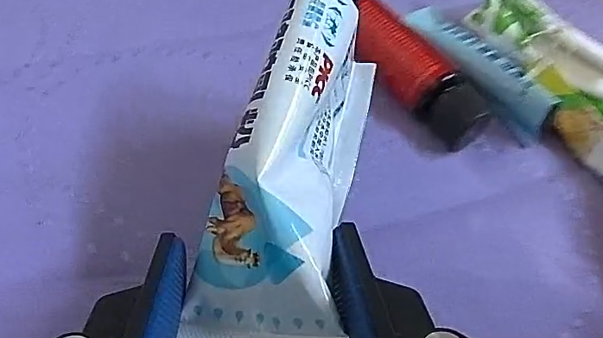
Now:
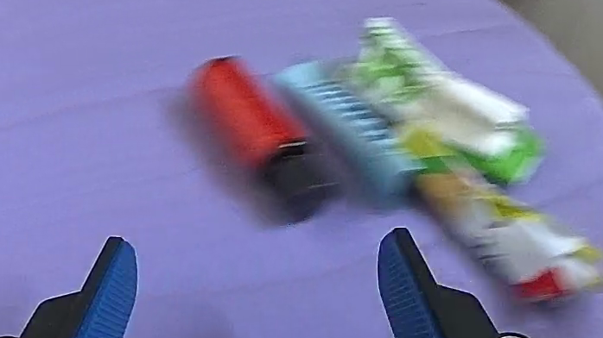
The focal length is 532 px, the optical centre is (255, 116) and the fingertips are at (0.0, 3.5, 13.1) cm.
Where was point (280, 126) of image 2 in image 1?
[436, 59]
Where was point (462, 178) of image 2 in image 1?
[591, 114]
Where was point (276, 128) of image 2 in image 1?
[434, 61]
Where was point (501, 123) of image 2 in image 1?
out of view
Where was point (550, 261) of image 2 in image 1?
out of view
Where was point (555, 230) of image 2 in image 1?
out of view
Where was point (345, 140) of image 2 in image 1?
[491, 76]
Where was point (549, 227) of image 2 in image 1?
out of view
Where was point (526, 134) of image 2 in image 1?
out of view
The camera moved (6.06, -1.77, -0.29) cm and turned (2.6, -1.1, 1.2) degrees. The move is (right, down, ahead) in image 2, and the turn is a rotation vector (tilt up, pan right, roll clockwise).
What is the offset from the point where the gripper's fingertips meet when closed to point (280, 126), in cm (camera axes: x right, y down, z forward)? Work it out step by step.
Same point in image 1: (436, 59)
Lens distortion: small
Without the rotation = (436, 59) rotated by (-2.6, 1.1, -1.2) degrees = (446, 79)
Parallax in x = 446 - 280 = 166 px
Pixels from centre = 446 - 255 = 191 px
Depth = (focal length * move right - pixels from centre * move ahead) / parallax = (532 * 6.06 - 191 * (-0.29)) / 166 = (3223.92 - (-55.39)) / 166 = 3279.31 / 166 = 19.8 cm
Right of the camera = (x - centre x) * depth / focal length = (280 - 255) * 19.8 / 532 = 0.9 cm
Down from the camera = (y - centre y) * depth / focal length = (126 - 116) * 19.8 / 532 = 0.4 cm
From the fingertips = (right, down, depth) - fingertips = (0.9, 0.4, 19.8) - (0.0, 3.5, 13.1) = (0.9, -3.1, 6.7) cm
If I closed now, would that point be between the fingertips? no
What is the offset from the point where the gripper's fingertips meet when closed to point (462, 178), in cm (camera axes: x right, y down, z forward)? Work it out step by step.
Same point in image 1: (591, 114)
Lens distortion: too large to triangulate
Depth ≈ 17.8 cm
Right of the camera ≈ 7.3 cm
Down from the camera ≈ 2.2 cm
From the fingertips = (right, down, depth) - fingertips = (7.3, 2.2, 17.8) - (0.0, 3.5, 13.1) = (7.3, -1.3, 4.7) cm
If I closed now, would that point be between the fingertips? no
